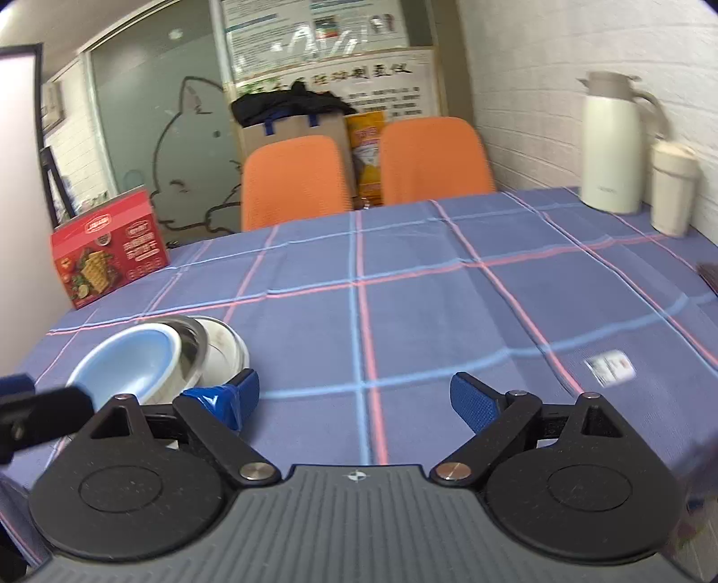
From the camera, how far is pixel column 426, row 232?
483 millimetres
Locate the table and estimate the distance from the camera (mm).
column 426, row 292, 341 millimetres
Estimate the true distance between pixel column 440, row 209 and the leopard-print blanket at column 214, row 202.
not in this picture
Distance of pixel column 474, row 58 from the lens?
1096 millimetres
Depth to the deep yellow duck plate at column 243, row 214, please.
not in this picture
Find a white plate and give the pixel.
column 226, row 343
